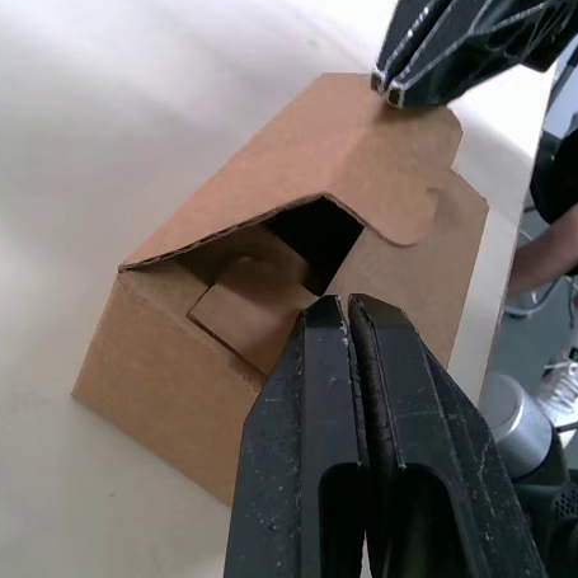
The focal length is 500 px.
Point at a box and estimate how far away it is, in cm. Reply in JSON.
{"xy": [342, 200], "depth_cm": 9.3}
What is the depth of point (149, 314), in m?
0.099
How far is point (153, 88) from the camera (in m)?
0.214
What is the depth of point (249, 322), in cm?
10.2
